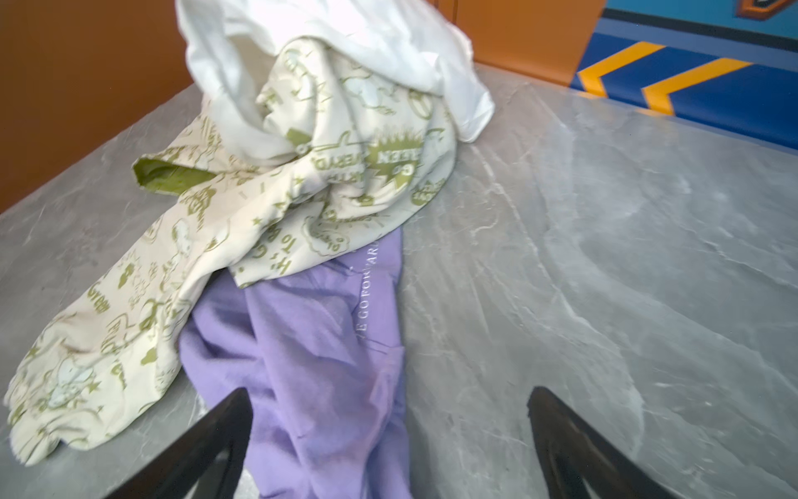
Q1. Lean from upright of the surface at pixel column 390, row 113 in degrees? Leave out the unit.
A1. 40

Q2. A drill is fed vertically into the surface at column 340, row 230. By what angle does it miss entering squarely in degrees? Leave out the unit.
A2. 31

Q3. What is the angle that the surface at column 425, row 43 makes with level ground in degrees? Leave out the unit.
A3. 38

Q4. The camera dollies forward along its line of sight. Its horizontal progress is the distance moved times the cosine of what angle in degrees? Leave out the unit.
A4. 60

